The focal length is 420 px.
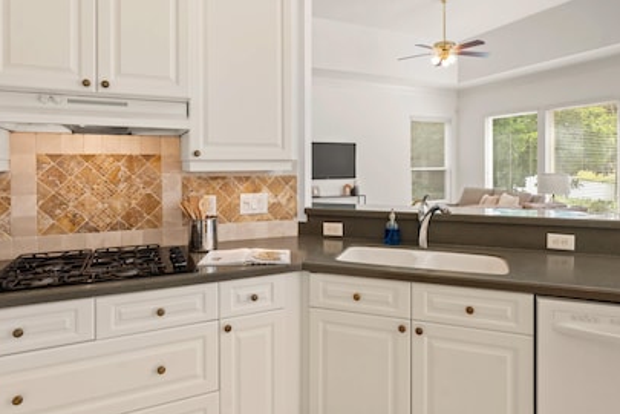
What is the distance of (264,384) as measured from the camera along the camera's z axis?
1.96 m

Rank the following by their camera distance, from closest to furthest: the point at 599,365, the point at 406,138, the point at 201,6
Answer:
the point at 599,365 → the point at 201,6 → the point at 406,138

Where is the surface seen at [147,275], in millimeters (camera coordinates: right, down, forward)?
(-638, 260, 1715)

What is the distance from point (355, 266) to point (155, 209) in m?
1.14

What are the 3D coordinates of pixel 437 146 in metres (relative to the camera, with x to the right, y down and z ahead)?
(2.53, -1.23, 8.32)

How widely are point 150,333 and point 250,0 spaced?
5.37ft

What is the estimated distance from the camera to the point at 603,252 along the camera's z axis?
6.63ft

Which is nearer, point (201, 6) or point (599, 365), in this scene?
point (599, 365)

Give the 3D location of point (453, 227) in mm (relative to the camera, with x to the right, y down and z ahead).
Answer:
(780, 103, 2302)

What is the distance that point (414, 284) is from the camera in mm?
1792

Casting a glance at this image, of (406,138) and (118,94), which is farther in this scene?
(406,138)

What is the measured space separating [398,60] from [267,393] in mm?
6033

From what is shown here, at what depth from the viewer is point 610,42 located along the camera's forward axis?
17.2ft

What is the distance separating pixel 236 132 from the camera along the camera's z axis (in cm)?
216

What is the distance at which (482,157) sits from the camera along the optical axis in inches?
313

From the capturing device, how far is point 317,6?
5612 mm

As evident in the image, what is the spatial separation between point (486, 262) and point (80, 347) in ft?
5.83

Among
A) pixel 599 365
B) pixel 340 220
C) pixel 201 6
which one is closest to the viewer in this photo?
pixel 599 365

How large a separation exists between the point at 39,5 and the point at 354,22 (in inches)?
213

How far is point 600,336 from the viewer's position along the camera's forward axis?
1504 millimetres

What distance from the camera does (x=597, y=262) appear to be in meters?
1.88

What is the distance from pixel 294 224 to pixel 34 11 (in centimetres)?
168
